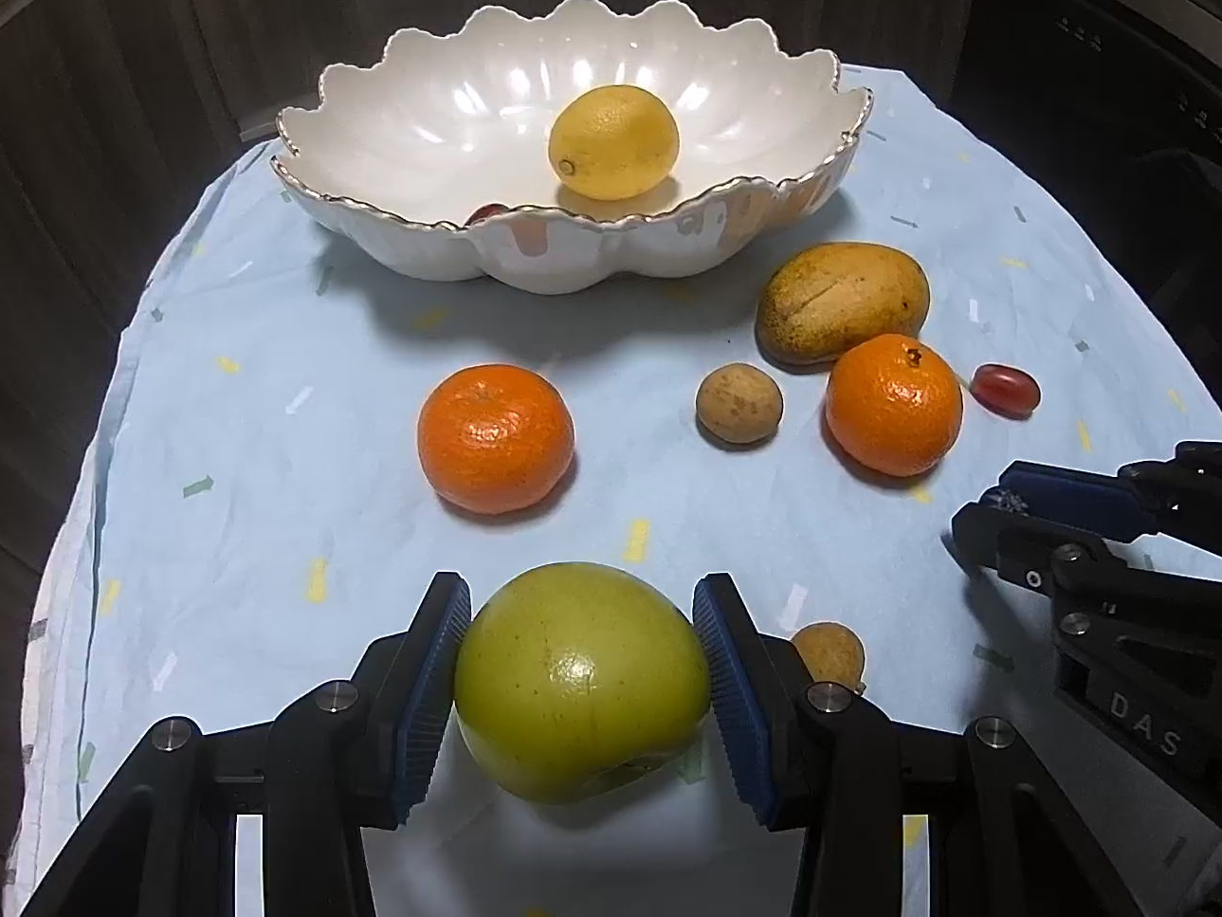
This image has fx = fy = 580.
Any idea how wide the small orange at (495, 425) is in millimeters?
44 mm

camera to the white bowl at (432, 134) distance pls
Use millimeters.
303 mm

Of the lemon at (611, 147) and the small orange at (495, 425), which has the smaller depth?
the small orange

